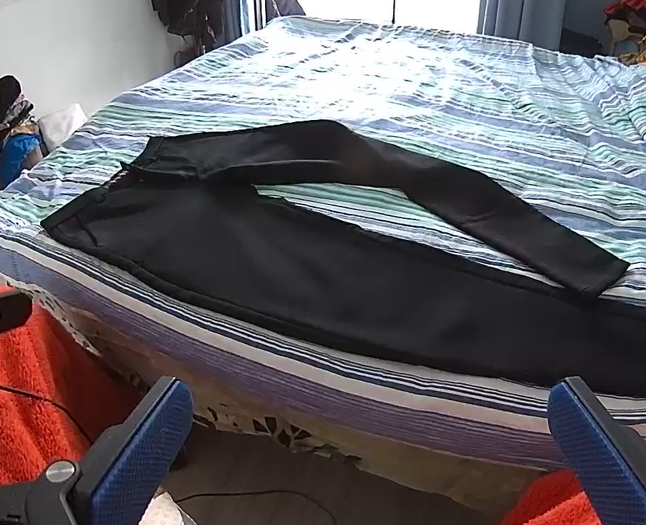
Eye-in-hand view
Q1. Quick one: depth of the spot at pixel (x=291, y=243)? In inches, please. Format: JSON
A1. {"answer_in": 21.2}

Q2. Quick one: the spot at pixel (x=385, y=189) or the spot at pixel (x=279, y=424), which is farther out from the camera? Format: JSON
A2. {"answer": "spot at pixel (x=385, y=189)"}

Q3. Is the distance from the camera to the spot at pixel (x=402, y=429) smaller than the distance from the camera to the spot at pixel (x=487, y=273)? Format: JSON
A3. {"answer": true}

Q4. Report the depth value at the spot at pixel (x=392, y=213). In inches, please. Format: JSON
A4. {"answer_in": 23.3}

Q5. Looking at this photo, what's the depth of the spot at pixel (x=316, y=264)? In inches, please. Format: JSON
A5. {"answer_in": 19.9}

